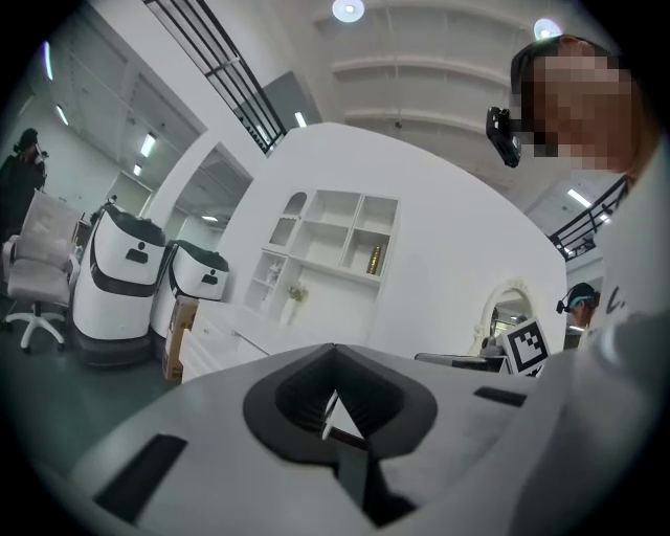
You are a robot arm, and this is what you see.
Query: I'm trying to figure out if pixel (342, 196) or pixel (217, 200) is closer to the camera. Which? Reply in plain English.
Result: The closer one is pixel (342, 196).
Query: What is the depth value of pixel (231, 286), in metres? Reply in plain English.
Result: That's 1.60 meters.
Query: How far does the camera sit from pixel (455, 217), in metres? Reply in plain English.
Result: Looks like 1.16 meters.
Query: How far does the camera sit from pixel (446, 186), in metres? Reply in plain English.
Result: Looks like 1.27 meters.
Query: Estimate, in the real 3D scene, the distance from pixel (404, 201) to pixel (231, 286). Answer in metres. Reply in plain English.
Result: Just about 2.01 meters.
